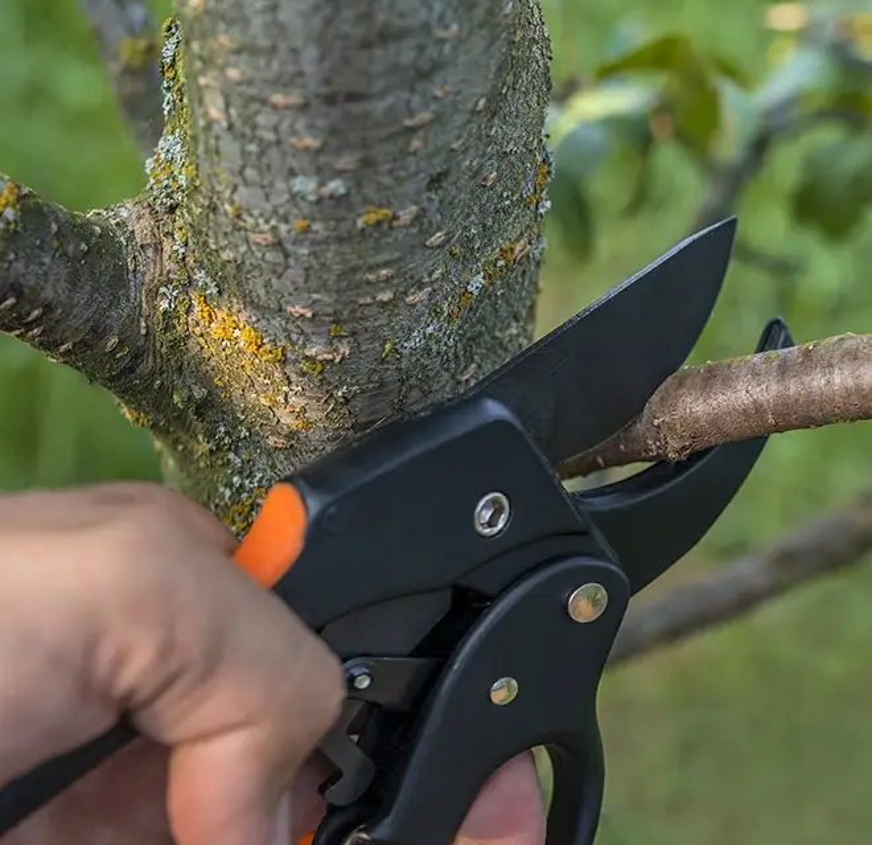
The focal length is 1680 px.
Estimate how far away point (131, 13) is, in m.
0.423
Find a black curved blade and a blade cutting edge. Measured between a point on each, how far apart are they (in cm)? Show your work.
Black curved blade: at (673, 497), depth ≈ 34.6 cm
Blade cutting edge: at (616, 349), depth ≈ 32.3 cm
Offset in the image plane ≈ 3.3 cm
Depth offset = 34.6 - 32.3 = 2.3 cm
Total distance = sqrt(offset in the image plane^2 + depth offset^2) = sqrt(3.3^2 + 2.3^2) = 4.0 cm
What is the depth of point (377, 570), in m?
0.302
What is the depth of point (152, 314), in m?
0.307
